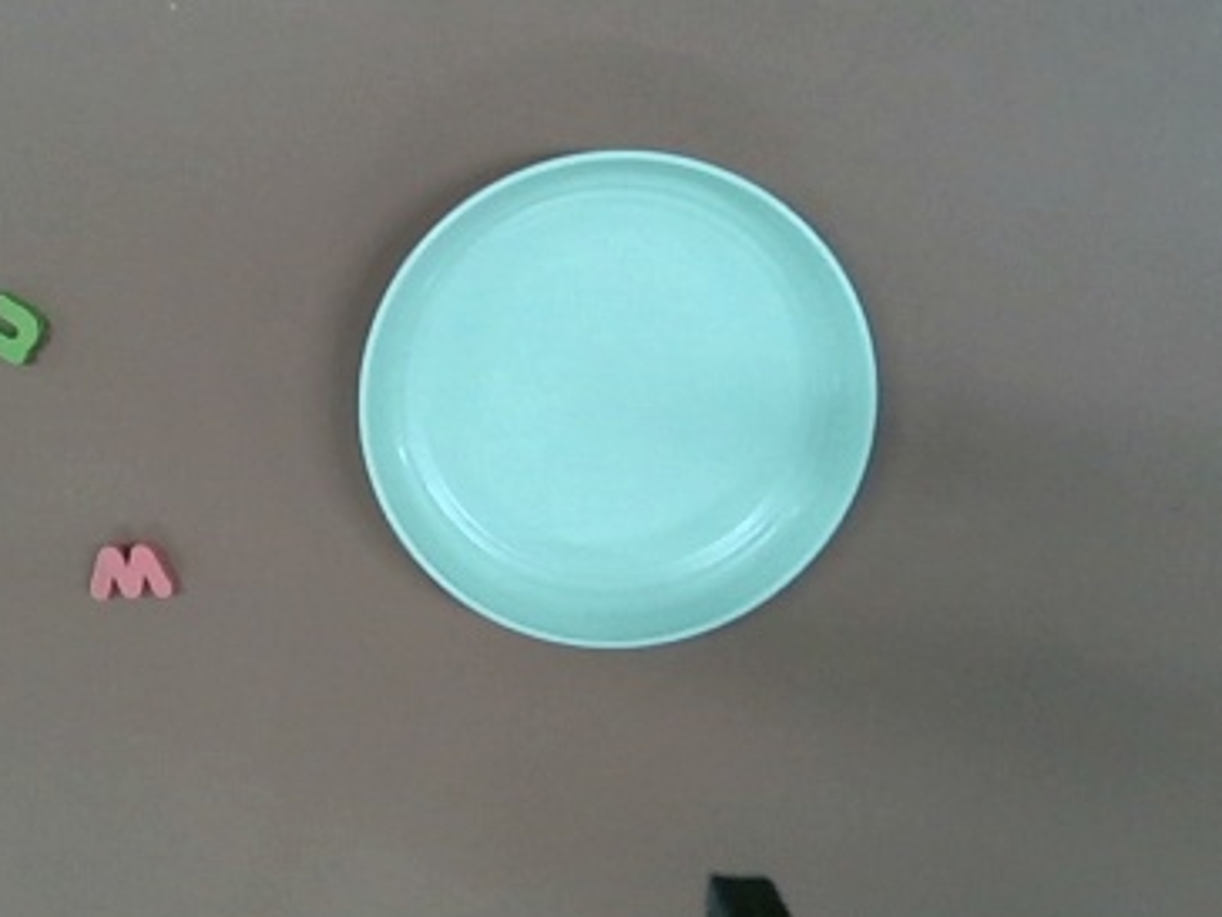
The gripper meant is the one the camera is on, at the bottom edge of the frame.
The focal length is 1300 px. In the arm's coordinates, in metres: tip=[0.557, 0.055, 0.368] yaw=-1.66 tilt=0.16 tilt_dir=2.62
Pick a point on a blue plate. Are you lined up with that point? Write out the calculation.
Blue plate: at (619, 367)
Where the gripper would land: (445, 346)
Gap right in the image ≈ 0.068 m
Gap up in the image ≈ -0.010 m
Image right, in the arm's axes = (cos(yaw), sin(yaw)) = (cos(-1.66), sin(-1.66)) = (-0.089, -0.996)
Image up, in the arm's axes = (-sin(yaw), cos(yaw)) = (0.996, -0.089)
Move = gap right × image right + gap up × image up = 0.068 × (-0.089, -0.996) + (-0.010) × (0.996, -0.089) = (-0.016, -0.067) m
Target = tip + move = (0.557, 0.055) + (-0.016, -0.067) = (0.541, -0.012) m
Distance to move = √((-0.016)² + (-0.067)²) = 0.069 m
Lined up (within 0.02 m)? 0.069 ≥ 0.02, so no
